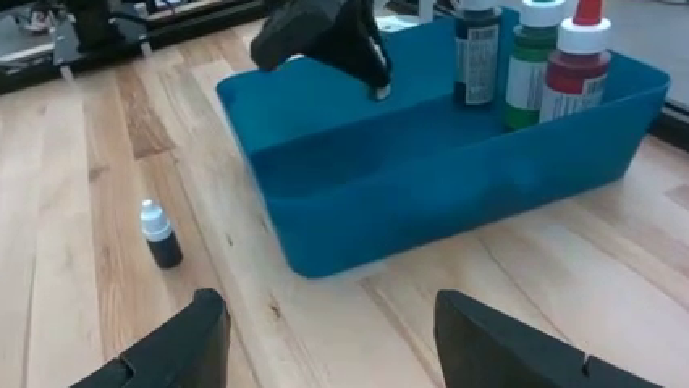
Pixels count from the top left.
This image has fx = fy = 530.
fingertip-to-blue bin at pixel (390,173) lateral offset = 4.7 cm right
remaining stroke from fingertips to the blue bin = 17.8 cm
